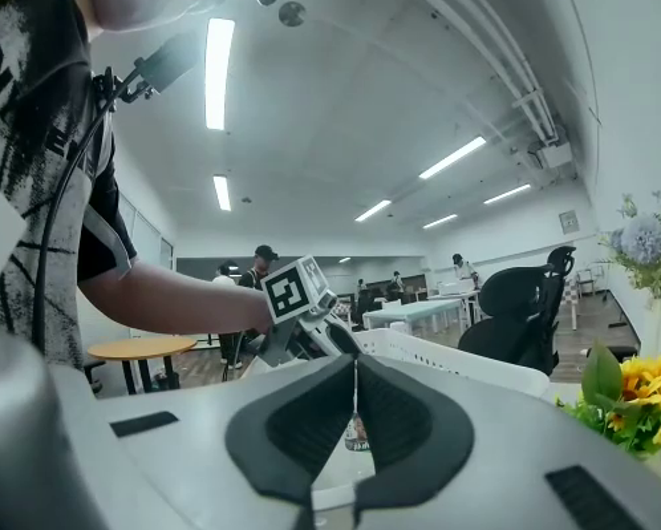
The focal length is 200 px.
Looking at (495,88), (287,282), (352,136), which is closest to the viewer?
(287,282)

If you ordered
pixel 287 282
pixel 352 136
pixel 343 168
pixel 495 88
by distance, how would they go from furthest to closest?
1. pixel 343 168
2. pixel 352 136
3. pixel 495 88
4. pixel 287 282

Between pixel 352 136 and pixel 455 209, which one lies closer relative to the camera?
pixel 352 136

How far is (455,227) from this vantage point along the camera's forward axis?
5288mm

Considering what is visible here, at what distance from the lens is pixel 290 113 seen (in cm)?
252.1

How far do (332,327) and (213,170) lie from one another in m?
4.57

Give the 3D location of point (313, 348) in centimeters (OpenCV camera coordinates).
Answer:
(-2.3, 11.1, 25.9)

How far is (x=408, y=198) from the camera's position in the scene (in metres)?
5.08

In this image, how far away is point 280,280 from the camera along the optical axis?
0.853ft

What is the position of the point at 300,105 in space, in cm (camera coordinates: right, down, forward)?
(-48.5, -225.7, 239.4)

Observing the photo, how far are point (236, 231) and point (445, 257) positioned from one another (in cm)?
603.7

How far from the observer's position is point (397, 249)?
579.7 cm

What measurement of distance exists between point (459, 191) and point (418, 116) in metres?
3.21

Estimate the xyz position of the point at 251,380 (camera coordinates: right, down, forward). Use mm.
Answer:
(-34, 49, 78)

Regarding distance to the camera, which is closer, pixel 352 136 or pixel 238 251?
pixel 352 136

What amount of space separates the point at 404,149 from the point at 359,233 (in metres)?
2.76

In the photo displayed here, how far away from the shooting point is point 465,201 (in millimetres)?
4720

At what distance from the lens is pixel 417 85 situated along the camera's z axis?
1983 mm

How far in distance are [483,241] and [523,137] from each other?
3.08 meters

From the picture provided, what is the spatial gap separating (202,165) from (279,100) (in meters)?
2.13

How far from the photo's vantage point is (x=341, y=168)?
13.071 feet

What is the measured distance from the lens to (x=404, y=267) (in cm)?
575.7

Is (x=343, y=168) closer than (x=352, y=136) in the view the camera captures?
No
